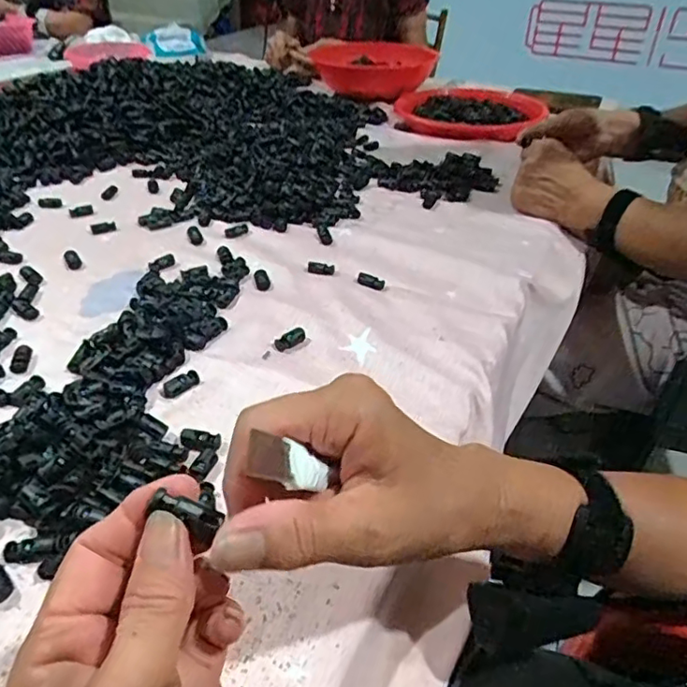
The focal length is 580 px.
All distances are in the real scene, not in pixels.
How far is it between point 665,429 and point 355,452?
56.9 centimetres

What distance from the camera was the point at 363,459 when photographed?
225mm

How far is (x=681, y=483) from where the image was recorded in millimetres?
315

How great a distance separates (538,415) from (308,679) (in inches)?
19.81

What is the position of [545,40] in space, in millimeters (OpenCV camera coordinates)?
(674, -1011, 1932)

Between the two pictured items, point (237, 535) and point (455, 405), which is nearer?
point (237, 535)

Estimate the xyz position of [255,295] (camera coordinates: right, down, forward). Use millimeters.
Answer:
(-84, -46, 548)

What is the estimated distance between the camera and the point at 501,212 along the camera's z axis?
2.255 ft

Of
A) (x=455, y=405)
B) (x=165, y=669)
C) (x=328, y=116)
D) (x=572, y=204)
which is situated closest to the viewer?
(x=165, y=669)

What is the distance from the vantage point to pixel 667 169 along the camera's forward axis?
2.608ft

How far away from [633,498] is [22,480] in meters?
0.352

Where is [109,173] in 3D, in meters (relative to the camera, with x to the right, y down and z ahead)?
(-0.310, -0.225, 0.767)

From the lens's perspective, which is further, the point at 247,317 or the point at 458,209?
the point at 458,209

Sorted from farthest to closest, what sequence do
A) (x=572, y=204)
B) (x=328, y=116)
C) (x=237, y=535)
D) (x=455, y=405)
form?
(x=328, y=116)
(x=572, y=204)
(x=455, y=405)
(x=237, y=535)

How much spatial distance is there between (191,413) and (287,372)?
82mm

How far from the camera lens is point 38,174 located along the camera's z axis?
0.751 metres

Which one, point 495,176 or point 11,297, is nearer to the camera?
point 11,297

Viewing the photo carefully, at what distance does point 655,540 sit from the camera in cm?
29.3

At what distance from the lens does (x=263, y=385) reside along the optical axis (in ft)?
1.474

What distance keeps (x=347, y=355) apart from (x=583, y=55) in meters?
1.907

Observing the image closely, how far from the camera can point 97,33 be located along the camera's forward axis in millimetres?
1307

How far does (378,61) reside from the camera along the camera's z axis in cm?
103.6

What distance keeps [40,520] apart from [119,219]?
0.417 metres
